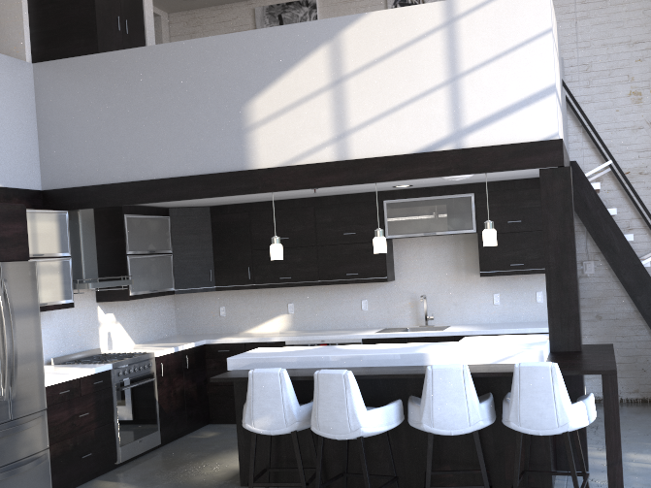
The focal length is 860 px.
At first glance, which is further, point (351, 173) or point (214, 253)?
point (214, 253)

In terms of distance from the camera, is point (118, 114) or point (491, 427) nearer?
point (491, 427)

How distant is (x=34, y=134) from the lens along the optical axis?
24.5ft

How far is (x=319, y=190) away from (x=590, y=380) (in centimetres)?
340

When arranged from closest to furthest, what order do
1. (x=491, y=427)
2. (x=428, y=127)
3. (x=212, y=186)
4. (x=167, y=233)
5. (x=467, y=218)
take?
1. (x=491, y=427)
2. (x=428, y=127)
3. (x=212, y=186)
4. (x=467, y=218)
5. (x=167, y=233)

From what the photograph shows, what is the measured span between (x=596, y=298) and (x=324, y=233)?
112 inches

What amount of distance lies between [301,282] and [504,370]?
3743 mm

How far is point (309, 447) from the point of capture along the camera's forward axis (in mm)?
6158

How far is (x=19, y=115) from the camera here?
23.9 ft

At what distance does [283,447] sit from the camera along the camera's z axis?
20.4 feet

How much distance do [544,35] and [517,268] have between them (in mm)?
2664

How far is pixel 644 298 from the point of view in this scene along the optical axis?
7.68m

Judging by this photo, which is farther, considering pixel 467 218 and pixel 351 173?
pixel 467 218

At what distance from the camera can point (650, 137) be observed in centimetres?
855

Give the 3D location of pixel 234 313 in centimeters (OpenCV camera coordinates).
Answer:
(-101, 77, 948)

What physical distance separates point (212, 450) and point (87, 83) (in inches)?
133

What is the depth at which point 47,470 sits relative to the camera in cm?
621

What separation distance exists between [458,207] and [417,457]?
3.15 metres

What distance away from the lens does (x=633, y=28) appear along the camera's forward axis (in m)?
8.61

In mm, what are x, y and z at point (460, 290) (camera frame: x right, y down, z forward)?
(1370, 474, 8732)

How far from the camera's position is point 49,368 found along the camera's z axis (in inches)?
279

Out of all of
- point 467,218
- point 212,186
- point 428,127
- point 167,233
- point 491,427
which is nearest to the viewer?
point 491,427

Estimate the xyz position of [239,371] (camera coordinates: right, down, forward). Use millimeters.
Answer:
(-630, 927, 6244)
